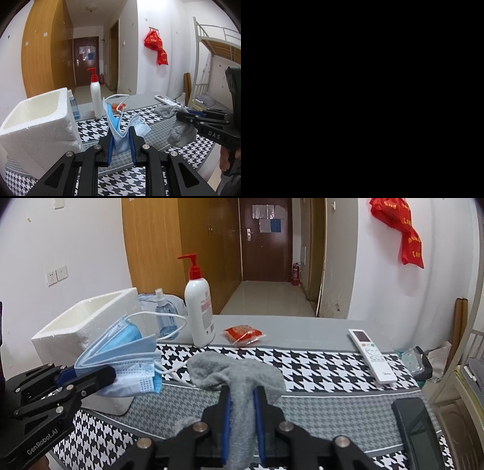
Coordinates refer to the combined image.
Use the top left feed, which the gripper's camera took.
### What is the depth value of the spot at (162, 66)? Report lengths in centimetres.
I'd estimate 145.4 centimetres.

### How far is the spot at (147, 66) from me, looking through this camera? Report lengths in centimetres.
I'd estimate 135.6 centimetres.

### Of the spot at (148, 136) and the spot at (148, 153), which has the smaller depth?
The nearer one is the spot at (148, 153).

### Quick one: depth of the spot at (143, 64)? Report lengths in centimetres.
It's 131.6 centimetres away.

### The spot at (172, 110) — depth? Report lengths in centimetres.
Estimated at 16.5 centimetres.

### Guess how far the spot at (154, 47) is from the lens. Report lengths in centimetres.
Looks like 116.4 centimetres.

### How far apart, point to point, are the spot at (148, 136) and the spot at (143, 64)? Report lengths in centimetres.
approx 129.5 centimetres

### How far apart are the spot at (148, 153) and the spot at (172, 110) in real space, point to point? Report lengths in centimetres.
Close to 12.7 centimetres.

